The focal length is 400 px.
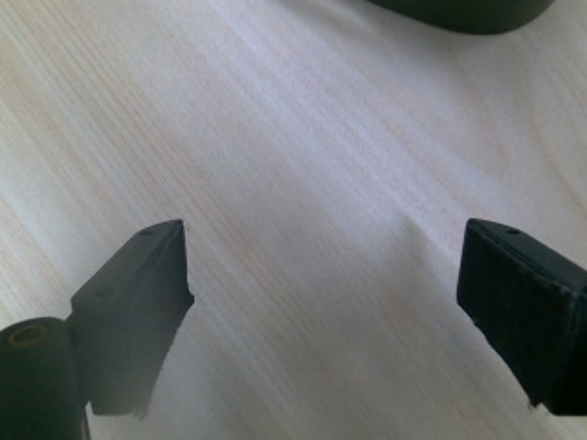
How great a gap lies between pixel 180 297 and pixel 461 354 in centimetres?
9.0

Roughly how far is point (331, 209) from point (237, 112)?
44mm

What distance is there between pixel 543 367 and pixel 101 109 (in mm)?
138

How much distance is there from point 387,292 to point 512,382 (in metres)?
0.049

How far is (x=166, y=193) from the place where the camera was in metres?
0.130

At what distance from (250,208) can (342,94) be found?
1.85 inches

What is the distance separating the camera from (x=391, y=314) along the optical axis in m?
0.128

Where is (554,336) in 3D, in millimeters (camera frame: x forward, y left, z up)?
(69, -45, -20)

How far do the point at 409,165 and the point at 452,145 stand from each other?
1.5 cm

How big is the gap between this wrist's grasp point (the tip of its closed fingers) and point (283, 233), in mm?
19

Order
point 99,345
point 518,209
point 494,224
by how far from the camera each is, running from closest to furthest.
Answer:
point 99,345
point 494,224
point 518,209

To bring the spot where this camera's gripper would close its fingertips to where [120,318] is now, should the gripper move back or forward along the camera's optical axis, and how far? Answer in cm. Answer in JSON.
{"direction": "back", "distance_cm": 4.7}

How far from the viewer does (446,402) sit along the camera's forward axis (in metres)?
0.127

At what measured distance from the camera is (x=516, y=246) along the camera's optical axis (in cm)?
8.1

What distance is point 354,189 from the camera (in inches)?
5.05

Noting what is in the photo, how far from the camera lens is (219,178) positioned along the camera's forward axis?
129 mm

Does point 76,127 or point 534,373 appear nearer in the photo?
point 534,373

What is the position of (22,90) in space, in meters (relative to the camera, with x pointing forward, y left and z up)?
(0.131, 0.090, 0.043)

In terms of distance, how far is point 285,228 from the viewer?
129mm

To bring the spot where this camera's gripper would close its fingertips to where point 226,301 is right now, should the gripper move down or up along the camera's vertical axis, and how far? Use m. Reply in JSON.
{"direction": "down", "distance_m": 0.020}

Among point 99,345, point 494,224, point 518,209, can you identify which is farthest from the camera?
point 518,209

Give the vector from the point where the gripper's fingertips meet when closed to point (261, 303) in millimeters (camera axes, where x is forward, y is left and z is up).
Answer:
(16, 17, -21)

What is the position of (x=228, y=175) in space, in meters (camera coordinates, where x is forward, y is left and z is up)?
(0.129, 0.021, 0.015)

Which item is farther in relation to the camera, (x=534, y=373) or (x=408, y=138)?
(x=408, y=138)

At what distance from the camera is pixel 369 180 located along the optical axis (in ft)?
0.420

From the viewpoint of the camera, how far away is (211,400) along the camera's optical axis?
0.129 metres

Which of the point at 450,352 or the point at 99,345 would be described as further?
the point at 450,352
